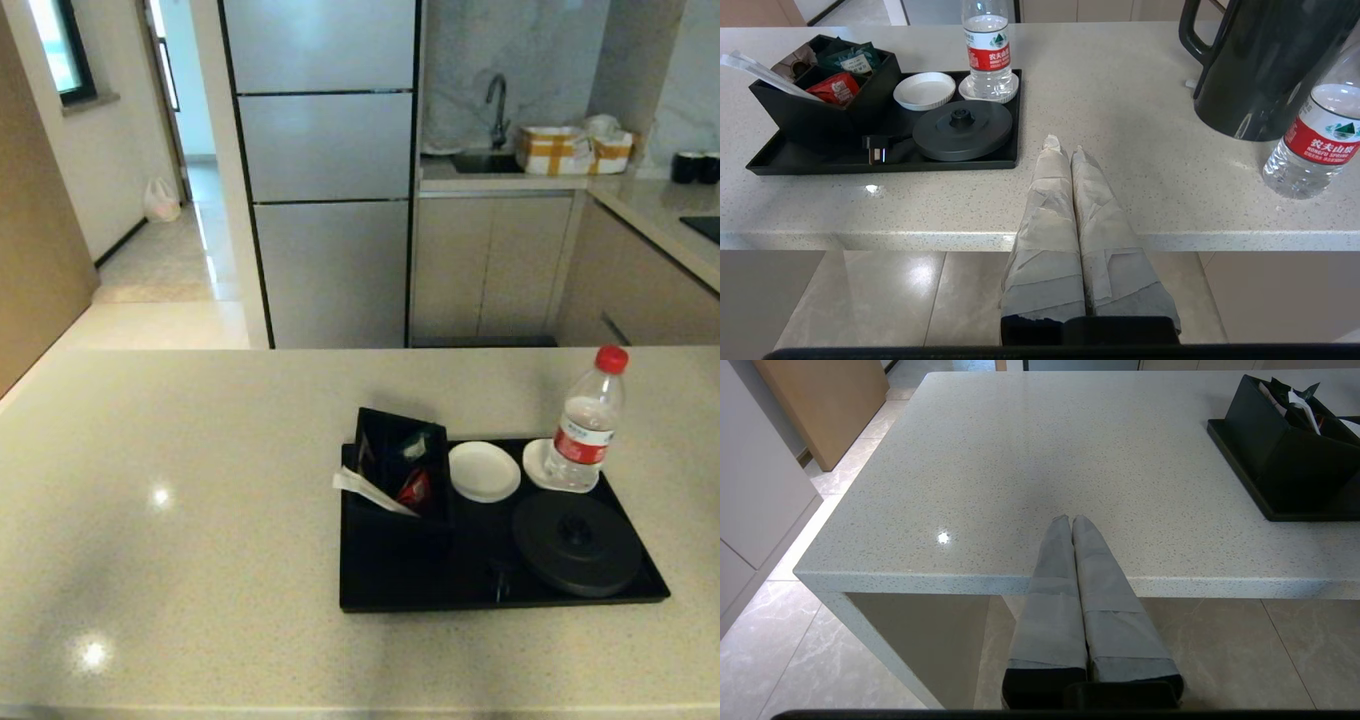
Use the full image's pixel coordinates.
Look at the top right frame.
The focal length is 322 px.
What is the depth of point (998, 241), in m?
0.35
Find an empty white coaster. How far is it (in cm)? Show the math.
Location: (923, 90)
Opposite edges: (893, 94), (955, 88)
Size in the image = √((955 − 893)² + (94 − 88)²) = 62 px
Actual size ≈ 9.6 cm
Distance from the camera = focal length × actual size ÷ size in the image = 322 × 9.6 ÷ 62 = 49.9 cm
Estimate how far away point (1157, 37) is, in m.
0.66
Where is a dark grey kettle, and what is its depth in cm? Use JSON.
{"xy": [1259, 64], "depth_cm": 37.4}
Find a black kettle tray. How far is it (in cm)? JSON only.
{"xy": [779, 159], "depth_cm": 40.9}
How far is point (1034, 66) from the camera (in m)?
0.57
